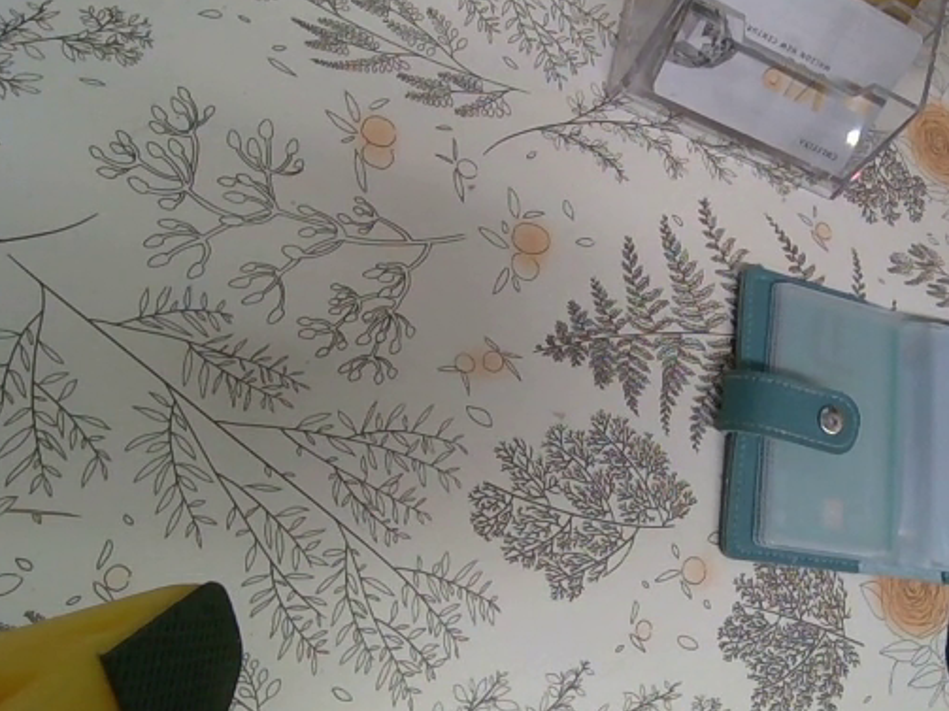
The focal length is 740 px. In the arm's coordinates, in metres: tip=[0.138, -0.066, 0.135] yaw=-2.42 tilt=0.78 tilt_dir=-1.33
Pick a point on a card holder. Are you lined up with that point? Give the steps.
Card holder: at (893, 444)
Going straight down, the gripper lands at: (400, 560)
Offset right in the image ≈ 0.178 m
Offset up in the image ≈ 0.037 m
Image right, in the arm's axes = (cos(yaw), sin(yaw)) = (cos(-2.42), sin(-2.42)) = (-0.751, -0.661)
Image up, in the arm's axes = (-sin(yaw), cos(yaw)) = (0.661, -0.751)
Move = offset right × image right + offset up × image up = 0.178 × (-0.751, -0.661) + 0.037 × (0.661, -0.751) = (-0.109, -0.145) m
New position = tip + move = (0.138, -0.066) + (-0.109, -0.145) = (0.029, -0.211) m
Distance to move = √((-0.109)² + (-0.145)²) = 0.181 m
Lined up (within 0.02 m)? 0.181 ≥ 0.02, so no
